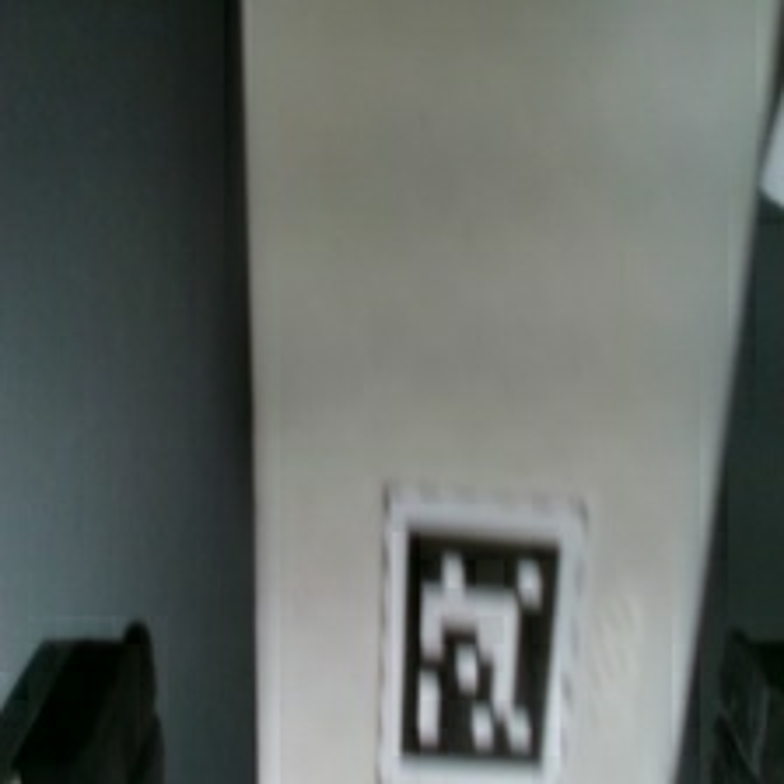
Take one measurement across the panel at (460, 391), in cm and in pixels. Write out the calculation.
True size ≈ 6.0 cm
Edges: (257, 391), (726, 391)
Size in pixels = 726 - 257 = 469 px
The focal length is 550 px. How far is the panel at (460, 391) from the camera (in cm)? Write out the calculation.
Distance from the camera = focal length × true size / size in pixels = 550 × 6.0 / 469 = 7.0 cm
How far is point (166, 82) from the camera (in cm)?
9.1
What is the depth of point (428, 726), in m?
0.078
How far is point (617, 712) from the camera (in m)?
0.078
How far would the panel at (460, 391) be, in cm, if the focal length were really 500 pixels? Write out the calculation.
Distance from the camera = focal length × true size / size in pixels = 500 × 6.0 / 469 = 6.4 cm
